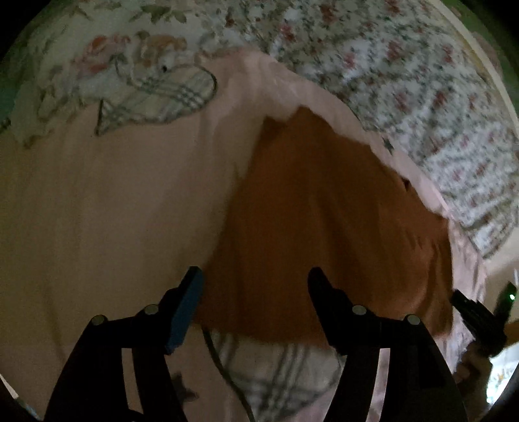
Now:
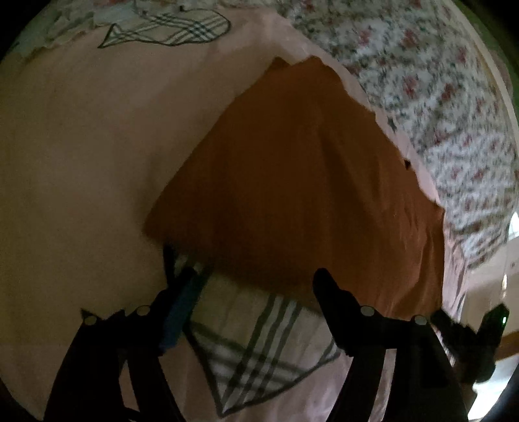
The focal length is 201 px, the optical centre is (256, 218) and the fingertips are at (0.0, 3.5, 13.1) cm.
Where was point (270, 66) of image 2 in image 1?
[263, 128]
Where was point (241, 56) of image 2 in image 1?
[233, 124]
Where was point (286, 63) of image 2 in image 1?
[277, 122]
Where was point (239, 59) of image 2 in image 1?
[232, 128]
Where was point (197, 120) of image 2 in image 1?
[207, 212]
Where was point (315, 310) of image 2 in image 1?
[321, 348]
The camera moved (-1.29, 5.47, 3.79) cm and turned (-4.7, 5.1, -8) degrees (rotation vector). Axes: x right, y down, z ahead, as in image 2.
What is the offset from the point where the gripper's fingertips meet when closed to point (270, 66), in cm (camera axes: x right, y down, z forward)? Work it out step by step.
Same point in image 1: (263, 128)
Lens distortion: too large to triangulate
Depth ≈ 20.3 cm
Right of the camera ≈ 1.9 cm
Down from the camera ≈ -19.5 cm
Offset = (right, down, depth) - fingertips = (1.9, -19.5, 20.3) - (0.0, 3.5, 13.1) = (1.9, -23.0, 7.2) cm
Between the fingers? no
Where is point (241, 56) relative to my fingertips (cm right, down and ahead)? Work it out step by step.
Same point in image 1: (233, 124)
Lens distortion: too large to triangulate
Depth ≈ 19.4 cm
Right of the camera ≈ -1.9 cm
Down from the camera ≈ -20.6 cm
Offset = (right, down, depth) - fingertips = (-1.9, -20.6, 19.4) - (0.0, 3.5, 13.1) = (-1.9, -24.1, 6.3) cm
Between the fingers? no
